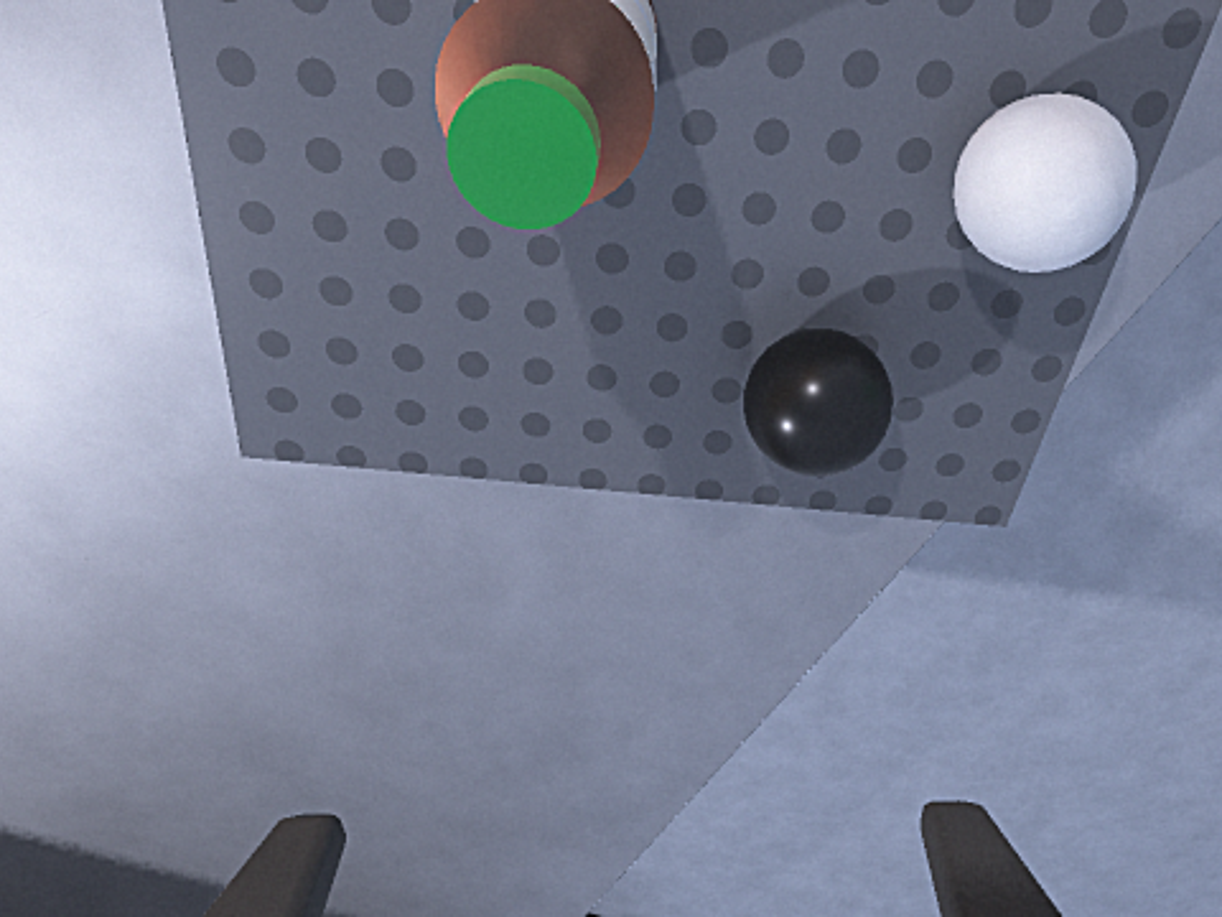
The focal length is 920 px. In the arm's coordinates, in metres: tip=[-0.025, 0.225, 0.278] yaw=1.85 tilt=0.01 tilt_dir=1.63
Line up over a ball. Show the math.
Ball: pixel (818, 403)
Spot straight below the gripper: (654, 162)
Gap right in the image: about 0.056 m
Gap up in the image: about -0.069 m
Image right, in the arm's axes = (cos(yaw), sin(yaw)) = (cos(1.85), sin(1.85)) = (-0.276, 0.961)
Image up, in the arm's axes = (-sin(yaw), cos(yaw)) = (-0.961, -0.276)
Move = gap right * image right + gap up * image up = 0.056 * (-0.276, 0.961) + (-0.069) * (-0.961, -0.276) = (0.051, 0.073) m
Target = tip + move = (-0.025, 0.225) + (0.051, 0.073) = (0.026, 0.298) m
Length of the move = sqrt(0.051^2 + 0.073^2) = 0.089 m
Already lined up (within 0.02 m)? 0.089 >= 0.02, so no
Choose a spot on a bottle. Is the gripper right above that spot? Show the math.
Bottle: pixel (533, 105)
Spot straight below the gripper: (654, 162)
Gap right in the image: about -0.020 m
Gap up in the image: about 0.054 m
Image right, in the arm's axes = (cos(yaw), sin(yaw)) = (cos(1.85), sin(1.85)) = (-0.276, 0.961)
Image up, in the arm's axes = (-sin(yaw), cos(yaw)) = (-0.961, -0.276)
Move = gap right * image right + gap up * image up = -0.020 * (-0.276, 0.961) + 0.054 * (-0.961, -0.276) = (-0.046, -0.034) m
Target = tip + move = (-0.025, 0.225) + (-0.046, -0.034) = (-0.071, 0.191) m
Length of the move = sqrt((-0.046)^2 + (-0.034)^2) = 0.057 m
Lined up (within 0.02 m)? 0.057 >= 0.02, so no
